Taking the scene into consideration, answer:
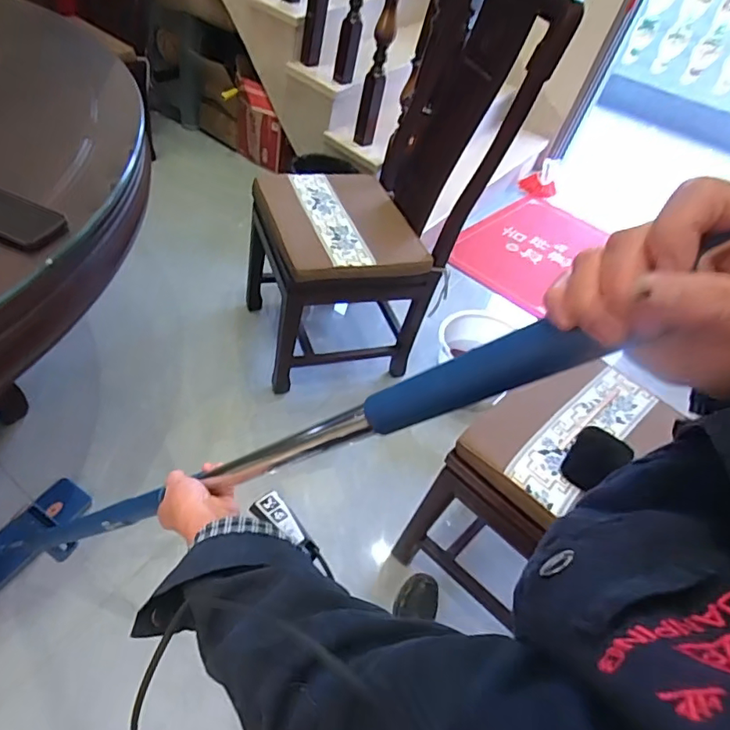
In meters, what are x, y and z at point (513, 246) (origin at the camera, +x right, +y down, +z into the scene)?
(0.661, -0.542, 2.593)

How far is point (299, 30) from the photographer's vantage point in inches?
81.43

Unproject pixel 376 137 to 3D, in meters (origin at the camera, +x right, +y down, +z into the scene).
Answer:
(0.027, -0.940, 2.267)

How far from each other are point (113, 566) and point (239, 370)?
70.6 cm

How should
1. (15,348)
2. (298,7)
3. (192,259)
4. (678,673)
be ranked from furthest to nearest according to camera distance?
(298,7), (192,259), (15,348), (678,673)

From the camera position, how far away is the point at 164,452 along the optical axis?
1427mm

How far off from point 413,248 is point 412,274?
0.308 feet

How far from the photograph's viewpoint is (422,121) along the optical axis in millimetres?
1671

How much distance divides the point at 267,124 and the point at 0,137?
1.44 meters

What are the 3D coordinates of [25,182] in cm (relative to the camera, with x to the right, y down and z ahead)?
(-80.3, -43.0, 116.5)

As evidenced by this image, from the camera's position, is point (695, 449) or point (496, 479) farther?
point (496, 479)

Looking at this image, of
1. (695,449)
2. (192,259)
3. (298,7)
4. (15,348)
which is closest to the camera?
(695,449)

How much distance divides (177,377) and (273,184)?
63.9 centimetres

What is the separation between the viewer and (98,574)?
1.10 m

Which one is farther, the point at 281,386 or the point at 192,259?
the point at 192,259

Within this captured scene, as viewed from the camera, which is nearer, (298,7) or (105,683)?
(105,683)

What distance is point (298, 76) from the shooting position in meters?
2.15

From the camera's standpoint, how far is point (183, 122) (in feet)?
8.42

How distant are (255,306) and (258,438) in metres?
0.52

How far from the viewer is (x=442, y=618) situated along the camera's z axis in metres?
1.26

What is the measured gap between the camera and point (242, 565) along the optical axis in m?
0.38

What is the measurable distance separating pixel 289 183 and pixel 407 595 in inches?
44.47

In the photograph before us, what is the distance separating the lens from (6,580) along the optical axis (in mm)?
1035
